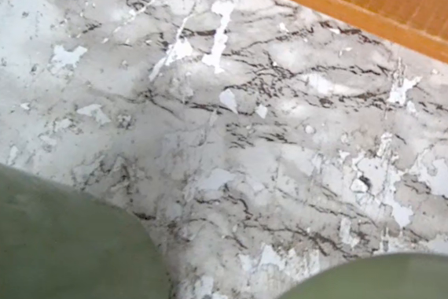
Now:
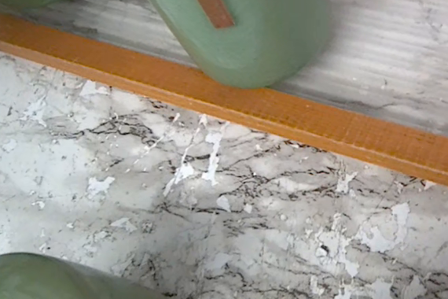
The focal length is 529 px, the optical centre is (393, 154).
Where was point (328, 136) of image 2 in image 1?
[387, 15]
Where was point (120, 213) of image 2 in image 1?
[90, 97]
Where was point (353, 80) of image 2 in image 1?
out of view
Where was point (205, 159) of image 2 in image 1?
[209, 36]
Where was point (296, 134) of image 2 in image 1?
[339, 7]
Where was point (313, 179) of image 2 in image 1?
[356, 80]
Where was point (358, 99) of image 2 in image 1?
out of view
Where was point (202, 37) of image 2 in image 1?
out of view
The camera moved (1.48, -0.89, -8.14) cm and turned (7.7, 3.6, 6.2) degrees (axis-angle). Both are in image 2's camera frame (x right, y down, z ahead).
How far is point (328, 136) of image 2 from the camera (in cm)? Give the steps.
Same point in image 1: (387, 15)
Lens distortion: small, but non-square pixels can throw off triangulation
Estimated depth ≈ 24.6 cm
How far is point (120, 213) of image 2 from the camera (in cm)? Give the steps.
Same point in image 1: (90, 97)
Lens distortion: small
Without the rotation = (90, 97) rotated by (-7.7, -3.6, -6.2) degrees = (44, 203)
Shift in x = 44 − 120 = -76 px
Pixels from centre = 44 − 393 = -349 px
Depth = (focal length × move right − pixels from centre × move ahead) ÷ shift = (529 × 1.48 − (-349) × (-8.14)) ÷ (-76) = (782.92 − 2840.86) ÷ (-76) = -2057.94 ÷ (-76) = 27.1 cm
